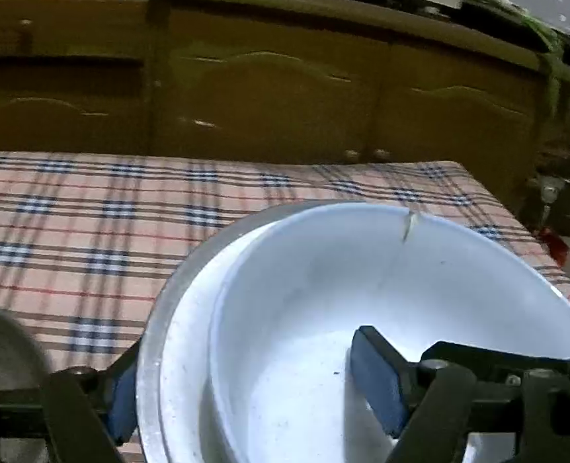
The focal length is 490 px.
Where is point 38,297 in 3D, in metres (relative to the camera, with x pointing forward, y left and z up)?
(0.395, 0.218, -0.059)

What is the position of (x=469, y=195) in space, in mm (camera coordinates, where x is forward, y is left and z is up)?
(752, -296, 57)

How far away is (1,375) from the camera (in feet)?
0.998

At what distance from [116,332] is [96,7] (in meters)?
0.514

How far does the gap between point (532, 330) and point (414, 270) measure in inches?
1.97

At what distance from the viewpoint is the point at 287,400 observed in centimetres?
14.1

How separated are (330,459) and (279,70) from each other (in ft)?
2.330

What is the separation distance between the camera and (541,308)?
160 mm

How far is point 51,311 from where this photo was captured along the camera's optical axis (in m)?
0.386

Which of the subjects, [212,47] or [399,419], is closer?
[399,419]

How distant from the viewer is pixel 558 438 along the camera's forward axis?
0.067 m

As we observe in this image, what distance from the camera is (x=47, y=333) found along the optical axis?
366 mm

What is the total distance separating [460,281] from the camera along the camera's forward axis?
173 mm

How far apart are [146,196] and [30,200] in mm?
141

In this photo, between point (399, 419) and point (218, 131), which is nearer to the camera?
point (399, 419)

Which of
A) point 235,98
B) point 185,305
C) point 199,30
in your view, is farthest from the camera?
point 235,98

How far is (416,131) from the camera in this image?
84.9 centimetres

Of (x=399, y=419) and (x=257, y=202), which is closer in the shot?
(x=399, y=419)

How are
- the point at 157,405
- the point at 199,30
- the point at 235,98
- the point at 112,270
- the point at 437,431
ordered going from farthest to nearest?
the point at 235,98 → the point at 199,30 → the point at 112,270 → the point at 157,405 → the point at 437,431

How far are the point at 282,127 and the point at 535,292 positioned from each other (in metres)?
0.685

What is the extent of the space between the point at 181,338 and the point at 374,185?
62.8 cm

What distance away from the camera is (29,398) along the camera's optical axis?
0.281ft

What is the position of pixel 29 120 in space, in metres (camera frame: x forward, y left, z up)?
(0.739, 0.429, 0.189)
